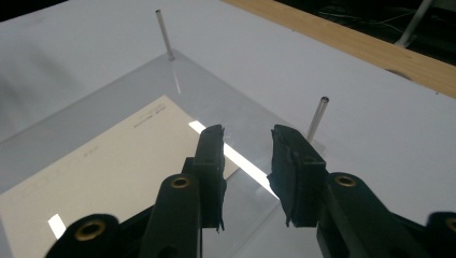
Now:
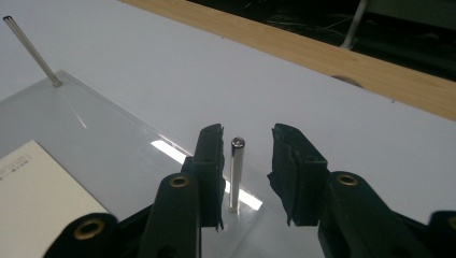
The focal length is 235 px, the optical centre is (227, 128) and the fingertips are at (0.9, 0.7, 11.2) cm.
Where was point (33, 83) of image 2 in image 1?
[157, 56]
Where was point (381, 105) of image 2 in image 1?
[425, 97]
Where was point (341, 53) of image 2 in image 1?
[396, 50]
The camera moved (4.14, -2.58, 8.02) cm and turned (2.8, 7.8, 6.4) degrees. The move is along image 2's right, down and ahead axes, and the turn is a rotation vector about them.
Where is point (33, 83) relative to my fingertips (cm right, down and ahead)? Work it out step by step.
Same point in image 1: (157, 56)
Lens distortion: small
Without the rotation = (157, 56) rotated by (-2.8, -7.8, -6.4) degrees = (114, 75)
Shift in x = 114 − 33 = 81 px
Pixels from centre = 114 − 227 = -113 px
Depth = (focal length × move right − pixels from centre × move ahead) / shift = (235 × 4.14 − (-113) × 8.02) / 81 = (972.9 − (-906.26)) / 81 = 1879.16 / 81 = 23.2 cm
Right of the camera ≈ -19.4 cm
Down from the camera ≈ -4.6 cm
Offset = (right, down, depth) − fingertips = (-19.4, -4.6, 23.2) − (0.9, 0.7, 11.2) = (-20.3, -5.3, 12.0) cm
Is that point where the fingertips would close? no
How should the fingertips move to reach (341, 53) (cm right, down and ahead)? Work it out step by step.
Same point in image 1: (396, 50)
Lens distortion: small
Without the rotation = (396, 50) rotated by (-2.8, -7.8, -6.4) degrees = (342, 53)
Shift in x = 342 − 341 = 1 px, too small to triangulate
Estimated depth ≈ 30.9 cm
Right of the camera ≈ 15.1 cm
Down from the camera ≈ -10.1 cm
Offset = (right, down, depth) − fingertips = (15.1, -10.1, 30.9) − (0.9, 0.7, 11.2) = (14.2, -10.8, 19.7) cm
Is that point where the fingertips would close? no
